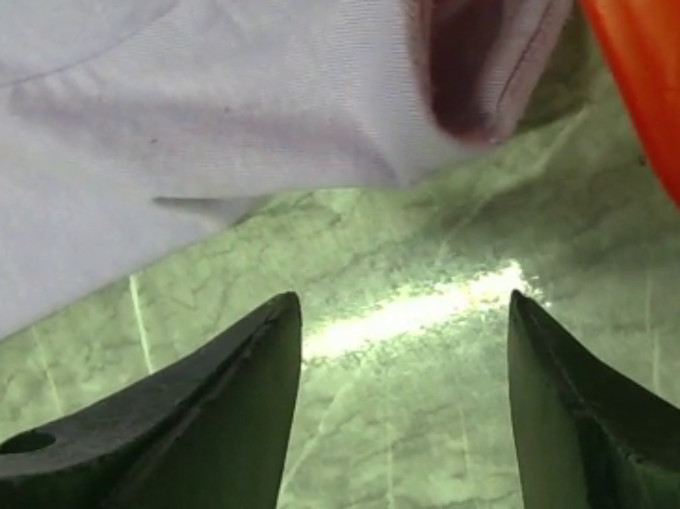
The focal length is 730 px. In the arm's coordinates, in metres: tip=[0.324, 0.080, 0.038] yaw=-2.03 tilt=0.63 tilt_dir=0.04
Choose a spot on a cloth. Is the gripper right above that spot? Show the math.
Cloth: pixel (125, 10)
Going straight down, the gripper lands at: (442, 269)
Gap right in the picture ~ -0.074 m
Gap up in the picture ~ 0.058 m
Picture right, in the arm's axes = (cos(yaw), sin(yaw)) = (cos(-2.03), sin(-2.03)) = (-0.443, -0.896)
Picture up, in the arm's axes = (-sin(yaw), cos(yaw)) = (0.896, -0.443)
Move = gap right * picture right + gap up * picture up = -0.074 * (-0.443, -0.896) + 0.058 * (0.896, -0.443) = (0.085, 0.041) m
Goal = tip + move = (0.324, 0.080) + (0.085, 0.041) = (0.409, 0.121) m
Distance to move = sqrt(0.085**2 + 0.041**2) = 0.094 m
Lined up (within 0.02 m)? 0.094 >= 0.02, so no
